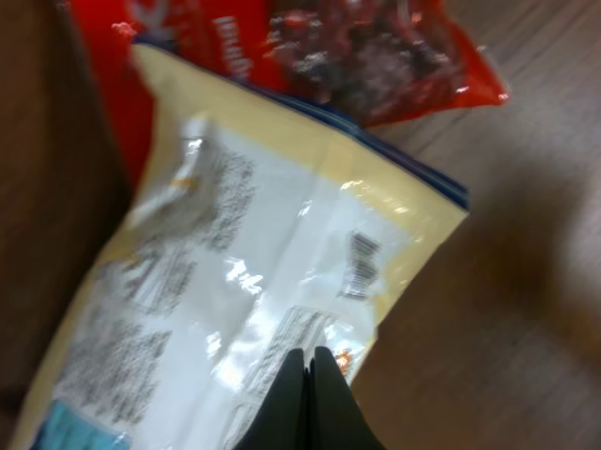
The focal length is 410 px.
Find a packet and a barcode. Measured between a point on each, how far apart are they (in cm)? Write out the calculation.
Packet: pixel (288, 223), depth ~ 13.5 cm
Barcode: pixel (363, 273), depth ~ 14.7 cm
Gap across the image ~ 3.2 cm
Depth gap = 14.7 - 13.5 = 1.2 cm
Total distance = sqrt(gap across the image**2 + depth gap**2) = sqrt(3.2**2 + 1.2**2) = 3.4 cm
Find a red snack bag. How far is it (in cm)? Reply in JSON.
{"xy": [374, 56], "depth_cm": 14.7}
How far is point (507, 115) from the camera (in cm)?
21.1
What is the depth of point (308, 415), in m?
0.073
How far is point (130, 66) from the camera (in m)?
0.149
